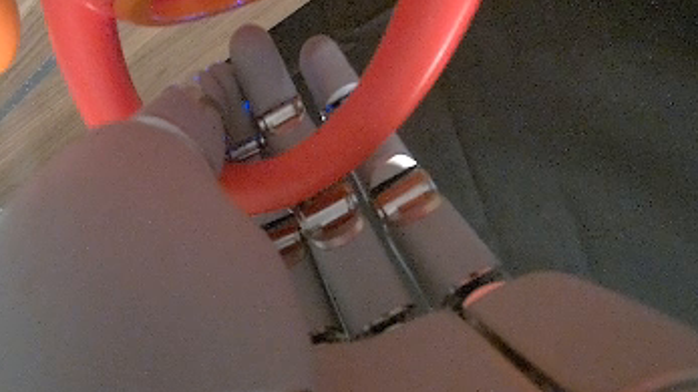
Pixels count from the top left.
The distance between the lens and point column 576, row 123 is 58.8 cm.
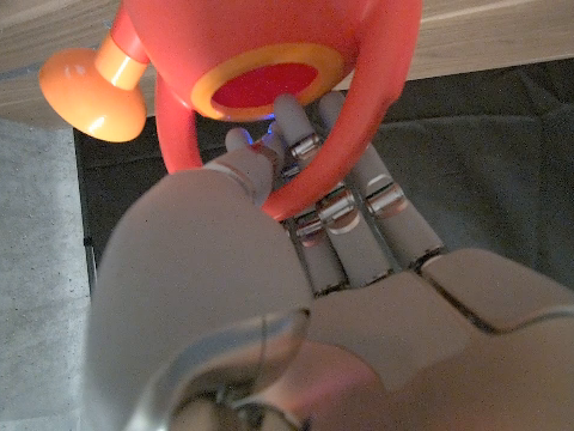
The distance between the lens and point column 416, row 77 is 50.9 cm.
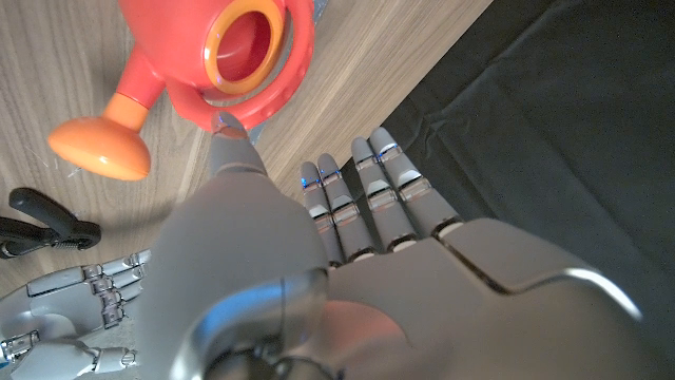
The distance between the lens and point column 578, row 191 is 30.8 cm.
